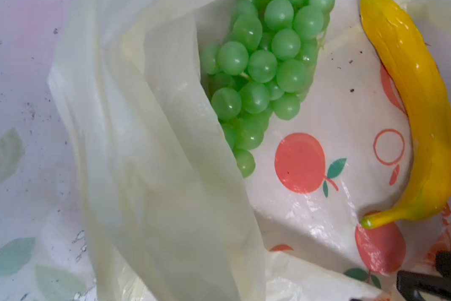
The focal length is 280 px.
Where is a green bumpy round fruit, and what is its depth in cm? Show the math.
Pixel: (233, 54)
Edge pixels: (225, 72), (240, 43)
Span in the image = √((240 − 225)² + (72 − 43)²) = 33 px
Actual span ≈ 1.8 cm
Depth = focal length × actual span ÷ span in the image = 280 × 1.8 ÷ 33 = 15.3 cm
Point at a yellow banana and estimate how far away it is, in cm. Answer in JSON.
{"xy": [396, 38], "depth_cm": 21.5}
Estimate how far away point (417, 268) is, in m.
0.215
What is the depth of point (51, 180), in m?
0.172
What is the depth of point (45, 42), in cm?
18.1
